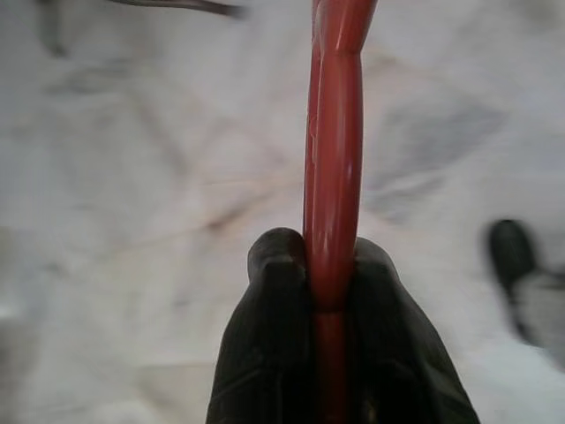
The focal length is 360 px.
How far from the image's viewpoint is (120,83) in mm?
918

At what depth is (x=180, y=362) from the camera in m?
0.88

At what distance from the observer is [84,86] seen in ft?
3.21

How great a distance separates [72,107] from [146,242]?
0.46 metres

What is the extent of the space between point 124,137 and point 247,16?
43.2 cm

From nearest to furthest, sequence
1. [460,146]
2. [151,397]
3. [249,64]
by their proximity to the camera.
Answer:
[460,146] < [249,64] < [151,397]

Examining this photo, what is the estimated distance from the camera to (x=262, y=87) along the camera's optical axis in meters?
0.79

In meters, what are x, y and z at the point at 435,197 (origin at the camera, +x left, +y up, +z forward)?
(-0.257, 0.027, 0.619)

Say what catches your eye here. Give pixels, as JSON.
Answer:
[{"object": "red hanger", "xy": [334, 159]}]

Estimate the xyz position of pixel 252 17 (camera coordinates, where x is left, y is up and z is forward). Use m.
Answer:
(0.076, 0.434, 0.791)

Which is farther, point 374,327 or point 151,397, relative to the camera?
point 151,397

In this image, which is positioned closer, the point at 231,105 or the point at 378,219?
the point at 378,219

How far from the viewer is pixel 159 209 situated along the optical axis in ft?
2.93

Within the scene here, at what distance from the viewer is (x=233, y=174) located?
2.672ft

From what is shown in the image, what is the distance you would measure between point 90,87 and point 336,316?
3.636 ft

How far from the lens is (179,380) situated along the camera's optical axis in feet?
2.90

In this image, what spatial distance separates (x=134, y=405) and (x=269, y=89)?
0.89m

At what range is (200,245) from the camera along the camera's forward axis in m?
0.85
